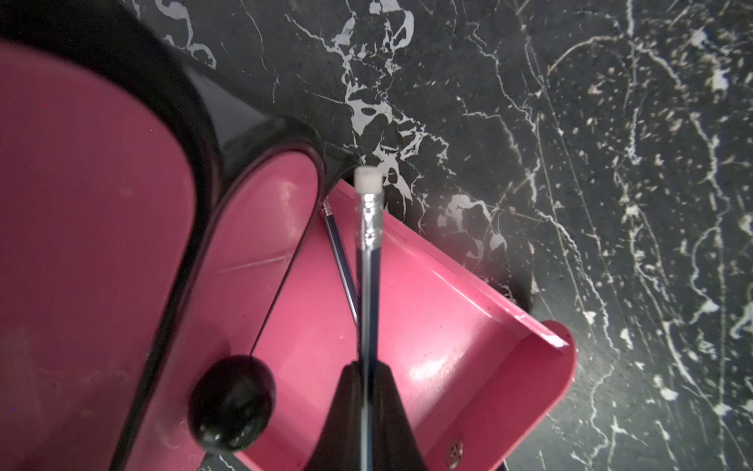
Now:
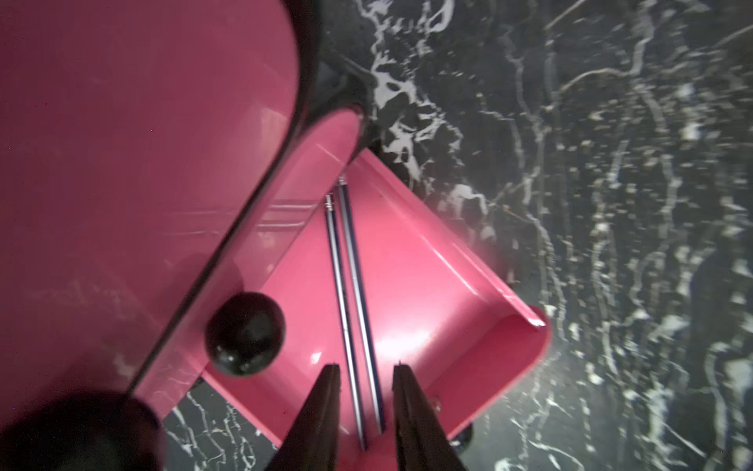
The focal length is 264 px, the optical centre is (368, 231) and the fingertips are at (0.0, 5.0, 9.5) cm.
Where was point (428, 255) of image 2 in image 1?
[429, 279]
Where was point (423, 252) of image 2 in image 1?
[422, 276]
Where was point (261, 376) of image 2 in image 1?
[278, 430]
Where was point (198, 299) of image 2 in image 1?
[161, 379]
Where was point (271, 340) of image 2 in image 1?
[259, 405]
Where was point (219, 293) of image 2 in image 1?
[194, 362]
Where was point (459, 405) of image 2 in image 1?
[485, 447]
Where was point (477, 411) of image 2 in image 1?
[507, 453]
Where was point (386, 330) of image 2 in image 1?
[396, 364]
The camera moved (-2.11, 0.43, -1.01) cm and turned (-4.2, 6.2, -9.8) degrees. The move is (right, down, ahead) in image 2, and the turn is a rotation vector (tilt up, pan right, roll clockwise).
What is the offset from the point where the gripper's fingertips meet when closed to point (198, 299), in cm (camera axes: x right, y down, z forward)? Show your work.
Match in image 1: (161, 379)
Lens distortion: small
Without the rotation = (161, 379) rotated by (4.2, -6.2, 9.8) degrees = (96, 326)
Shift in x = 96 - 198 = -102 px
Pixels from centre = 96 - 368 = -272 px
Depth = (focal length * move right - pixels from centre * move ahead) / shift = (264 * (-2.11) - (-272) * (-1.01)) / (-102) = (-557.04 - 274.72) / (-102) = -831.76 / (-102) = 8.2 cm
Right of the camera = (x - centre x) * depth / focal length = (198 - 368) * 8.2 / 264 = -5.3 cm
Down from the camera = (y - centre y) * depth / focal length = (299 - 231) * 8.2 / 264 = 2.1 cm
From the fingertips = (right, down, depth) - fingertips = (-5.3, 2.1, 8.2) - (0.0, 5.0, 9.5) = (-5.3, -2.9, -1.3) cm
Is that point where the fingertips would close? no
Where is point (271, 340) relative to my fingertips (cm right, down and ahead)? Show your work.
Match in image 1: (259, 405)
Lens distortion: small
Without the rotation = (259, 405) rotated by (4.2, -6.2, 9.8) degrees = (202, 364)
Shift in x = 202 - 271 = -69 px
Pixels from centre = 202 - 368 = -166 px
Depth = (focal length * move right - pixels from centre * move ahead) / shift = (264 * (-2.11) - (-166) * (-1.01)) / (-69) = (-557.04 - 167.66) / (-69) = -724.7 / (-69) = 10.5 cm
Right of the camera ≈ -3.9 cm
Down from the camera ≈ 4.1 cm
From the fingertips = (right, down, depth) - fingertips = (-3.9, 4.1, 10.5) - (0.0, 5.0, 9.5) = (-3.9, -0.9, 1.0) cm
Is that point where the fingertips would close? maybe
